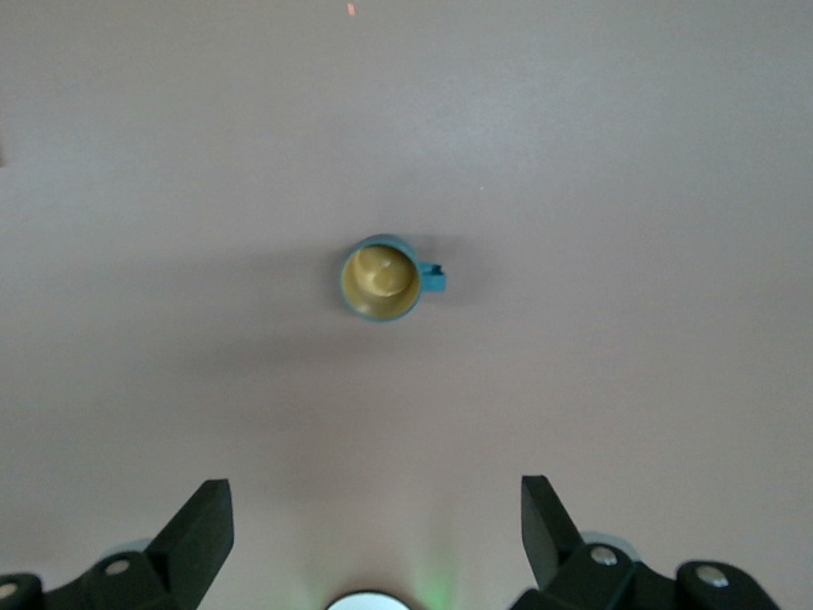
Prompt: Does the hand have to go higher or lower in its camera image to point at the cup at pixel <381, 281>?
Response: Up

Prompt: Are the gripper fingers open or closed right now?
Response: open, spread apart

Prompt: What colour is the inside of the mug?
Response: The inside of the mug is a yellowish tan.

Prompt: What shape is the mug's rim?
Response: The mug's rim is round.

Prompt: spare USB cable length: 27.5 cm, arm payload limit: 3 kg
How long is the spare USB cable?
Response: 27.5 cm

